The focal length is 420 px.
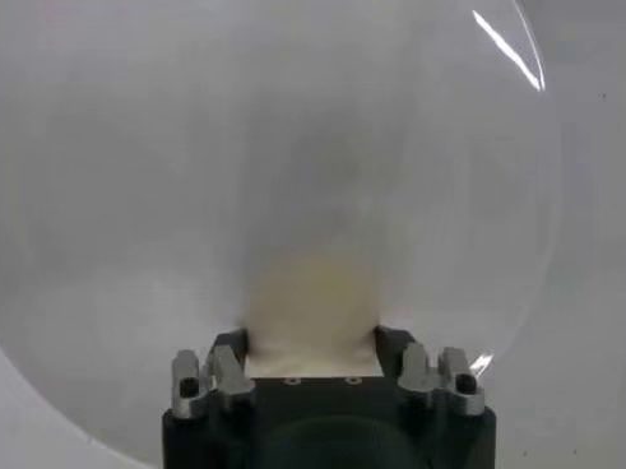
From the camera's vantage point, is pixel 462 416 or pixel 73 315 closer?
pixel 462 416

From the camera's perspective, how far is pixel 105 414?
20.9 centimetres

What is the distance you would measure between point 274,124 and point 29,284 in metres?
0.145

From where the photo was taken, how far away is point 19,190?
187 mm

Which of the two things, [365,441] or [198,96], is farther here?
[198,96]

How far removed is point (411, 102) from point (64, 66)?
0.585 ft

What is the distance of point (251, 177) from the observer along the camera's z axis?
0.741ft

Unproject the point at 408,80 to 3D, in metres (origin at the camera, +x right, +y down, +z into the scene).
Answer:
(0.053, -0.086, 0.240)

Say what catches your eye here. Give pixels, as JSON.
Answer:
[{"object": "bun", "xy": [313, 300]}]

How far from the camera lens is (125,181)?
20.7cm

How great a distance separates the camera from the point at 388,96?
0.239 m

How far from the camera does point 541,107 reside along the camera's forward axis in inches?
9.51

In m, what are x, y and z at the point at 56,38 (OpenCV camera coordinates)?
(-0.116, -0.088, 0.184)

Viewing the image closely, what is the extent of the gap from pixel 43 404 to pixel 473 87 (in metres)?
0.291

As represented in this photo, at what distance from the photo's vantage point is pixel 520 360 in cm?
28.9

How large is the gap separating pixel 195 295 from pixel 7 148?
0.111 metres

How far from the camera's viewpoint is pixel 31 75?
18.2cm
